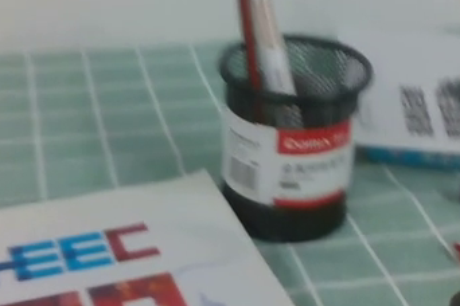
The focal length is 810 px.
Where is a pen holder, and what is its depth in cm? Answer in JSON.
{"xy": [287, 142], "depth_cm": 47.2}
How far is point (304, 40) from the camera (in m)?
0.516
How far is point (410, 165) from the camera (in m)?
0.586
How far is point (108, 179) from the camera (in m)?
0.565
